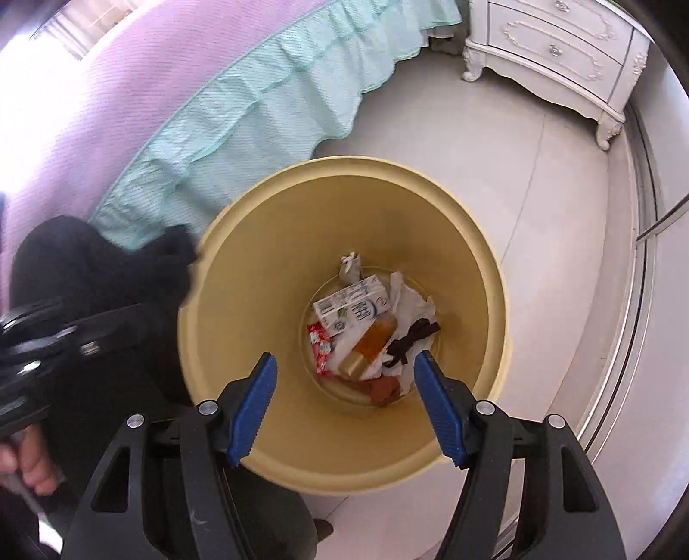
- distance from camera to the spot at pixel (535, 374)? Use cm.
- Roughly 35.0 centimeters.
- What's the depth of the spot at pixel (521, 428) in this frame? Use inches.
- Approximately 2.5 inches.
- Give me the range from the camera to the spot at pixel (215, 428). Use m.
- Around 0.066 meters.
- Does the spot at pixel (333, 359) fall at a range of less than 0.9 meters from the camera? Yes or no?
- Yes
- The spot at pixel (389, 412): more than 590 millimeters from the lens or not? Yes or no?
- No
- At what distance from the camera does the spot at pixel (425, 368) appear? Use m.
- Roughly 0.100 meters from the viewpoint.
